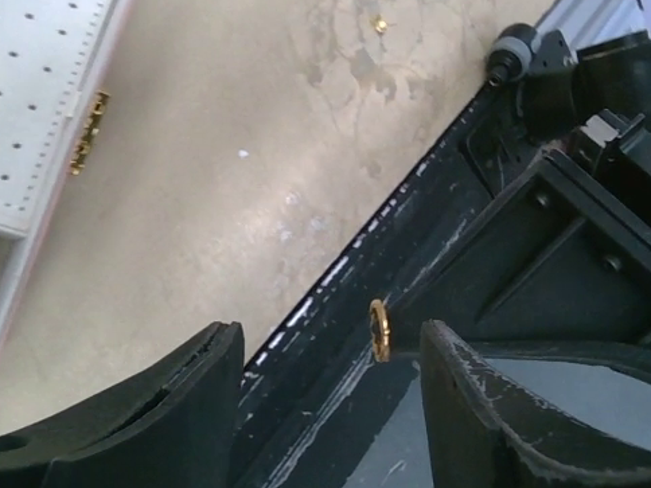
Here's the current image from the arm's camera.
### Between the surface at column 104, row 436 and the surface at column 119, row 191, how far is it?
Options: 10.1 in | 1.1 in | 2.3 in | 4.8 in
10.1 in

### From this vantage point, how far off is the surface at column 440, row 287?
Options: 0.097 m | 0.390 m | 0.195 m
0.195 m

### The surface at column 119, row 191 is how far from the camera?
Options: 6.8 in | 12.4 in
12.4 in

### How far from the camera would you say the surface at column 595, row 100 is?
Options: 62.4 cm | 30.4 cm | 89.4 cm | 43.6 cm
43.6 cm

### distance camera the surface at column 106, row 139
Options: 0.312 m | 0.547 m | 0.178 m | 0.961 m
0.312 m

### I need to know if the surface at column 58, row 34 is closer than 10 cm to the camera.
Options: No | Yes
No

